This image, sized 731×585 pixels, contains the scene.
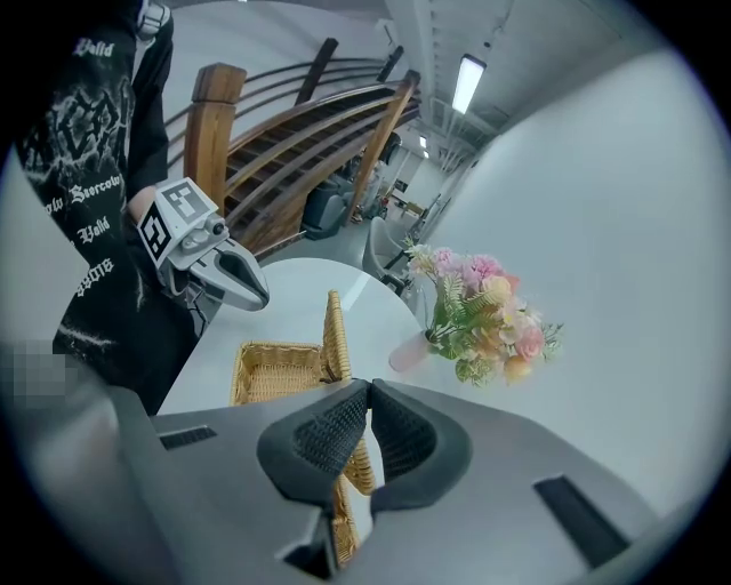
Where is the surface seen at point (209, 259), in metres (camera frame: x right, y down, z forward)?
(-0.196, -0.042, 0.166)

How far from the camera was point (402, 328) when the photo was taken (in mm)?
501

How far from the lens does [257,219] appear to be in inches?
44.24

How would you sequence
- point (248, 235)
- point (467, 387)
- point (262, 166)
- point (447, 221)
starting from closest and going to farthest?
point (467, 387) → point (262, 166) → point (248, 235) → point (447, 221)

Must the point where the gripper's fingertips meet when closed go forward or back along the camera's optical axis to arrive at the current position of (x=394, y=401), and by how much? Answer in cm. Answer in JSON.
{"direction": "back", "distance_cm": 2.5}

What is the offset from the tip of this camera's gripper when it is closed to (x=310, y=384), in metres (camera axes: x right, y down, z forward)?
(-0.097, 0.107, 0.170)

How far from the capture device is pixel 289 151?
1008 millimetres

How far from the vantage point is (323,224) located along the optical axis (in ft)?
6.417

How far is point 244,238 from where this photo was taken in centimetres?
108.3

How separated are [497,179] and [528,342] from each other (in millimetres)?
1495

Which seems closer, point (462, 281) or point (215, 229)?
point (215, 229)

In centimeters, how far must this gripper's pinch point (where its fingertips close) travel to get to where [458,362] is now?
19.3

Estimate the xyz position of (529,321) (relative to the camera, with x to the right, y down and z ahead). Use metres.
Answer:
(0.177, 0.031, 0.150)

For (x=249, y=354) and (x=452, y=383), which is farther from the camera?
(x=452, y=383)

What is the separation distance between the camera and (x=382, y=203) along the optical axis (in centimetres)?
351.0

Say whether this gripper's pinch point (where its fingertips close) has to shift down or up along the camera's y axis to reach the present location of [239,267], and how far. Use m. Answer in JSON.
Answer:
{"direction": "up", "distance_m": 0.090}

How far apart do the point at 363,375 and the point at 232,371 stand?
0.258m

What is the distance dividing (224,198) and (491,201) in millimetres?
1605

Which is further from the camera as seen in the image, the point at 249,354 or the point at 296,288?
the point at 296,288

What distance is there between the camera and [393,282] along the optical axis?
960 mm

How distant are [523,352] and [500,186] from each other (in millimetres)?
1300

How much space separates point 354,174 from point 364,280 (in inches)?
95.58

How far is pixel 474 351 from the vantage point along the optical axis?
0.203 m

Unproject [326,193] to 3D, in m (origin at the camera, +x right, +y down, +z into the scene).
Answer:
(-0.462, -1.069, 1.671)

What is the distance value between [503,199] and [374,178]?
2.416 m

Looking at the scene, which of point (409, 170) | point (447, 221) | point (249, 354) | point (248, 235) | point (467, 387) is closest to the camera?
point (249, 354)

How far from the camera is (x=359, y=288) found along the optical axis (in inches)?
21.38
